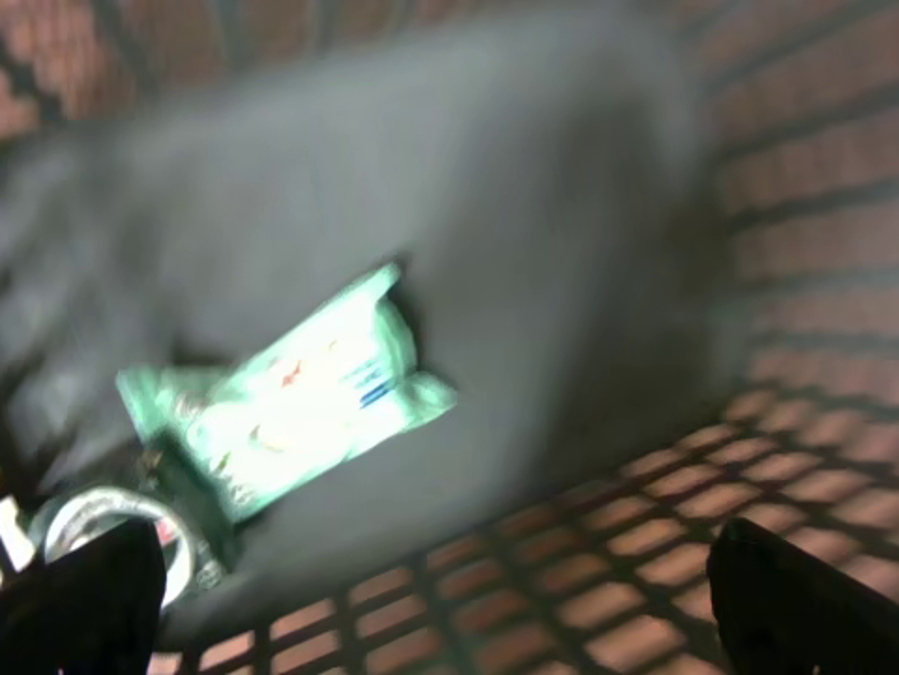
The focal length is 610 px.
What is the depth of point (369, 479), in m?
0.289
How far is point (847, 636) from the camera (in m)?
0.062
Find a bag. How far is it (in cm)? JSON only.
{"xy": [266, 420], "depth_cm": 25.9}
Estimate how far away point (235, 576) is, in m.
0.275
